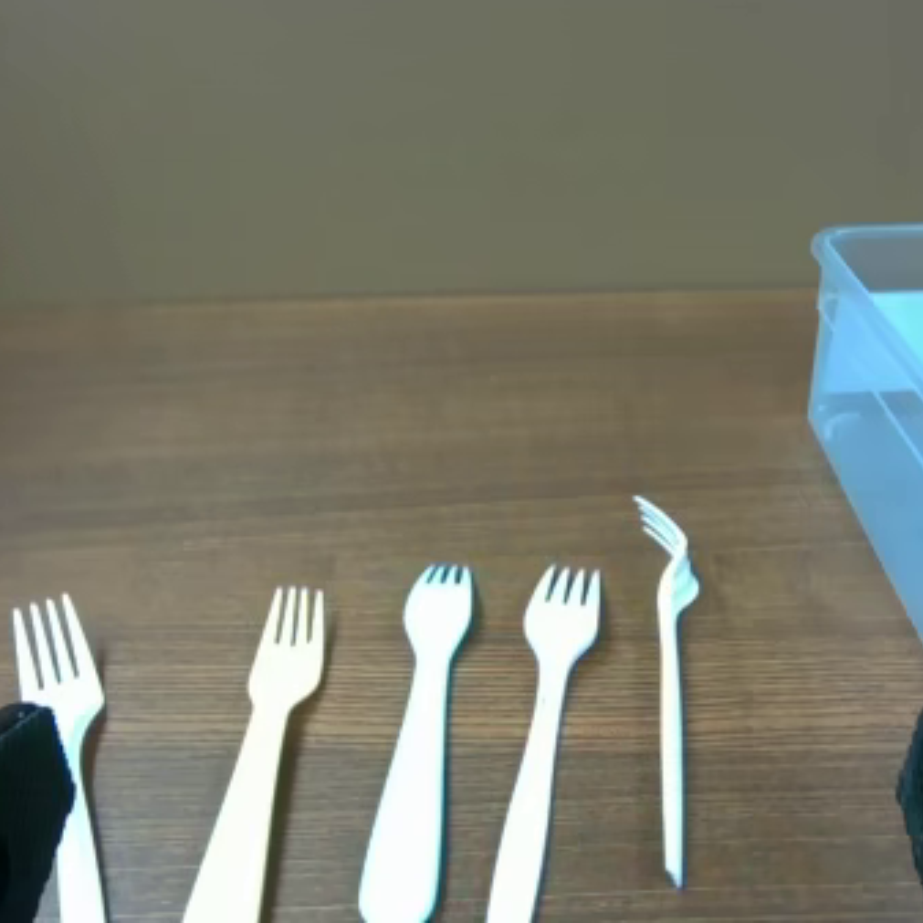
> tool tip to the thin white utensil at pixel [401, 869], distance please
19.1 centimeters
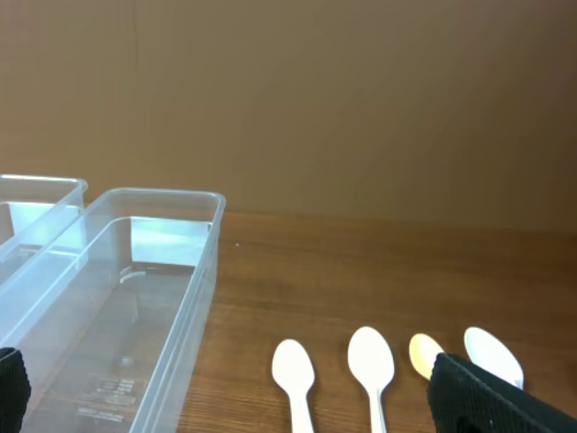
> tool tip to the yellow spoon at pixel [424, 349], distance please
31.5 centimeters
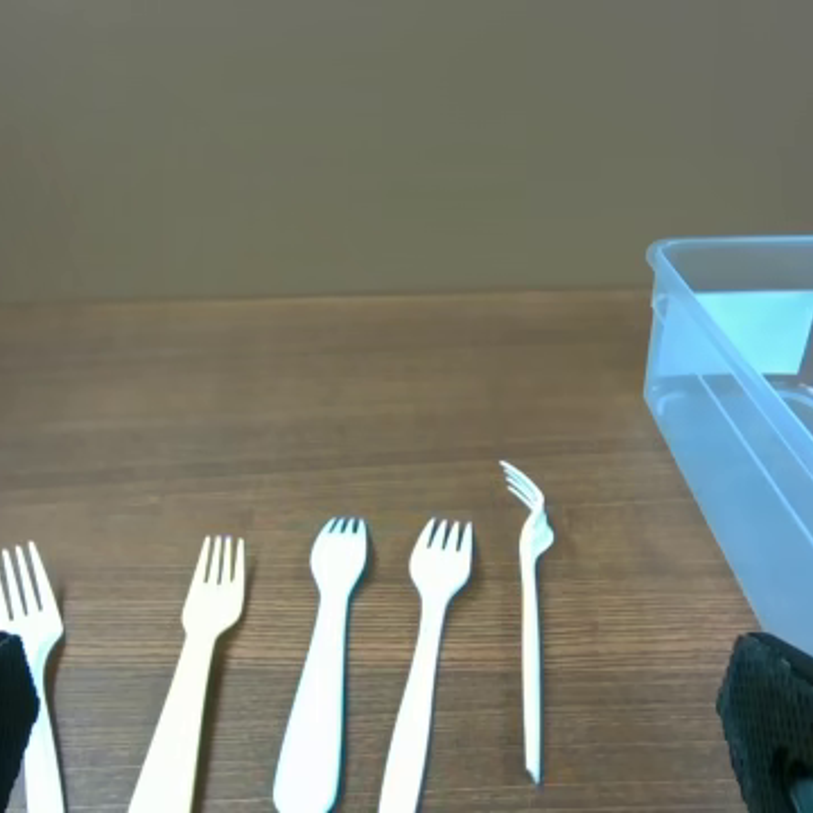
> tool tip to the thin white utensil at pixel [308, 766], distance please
19.2 centimeters
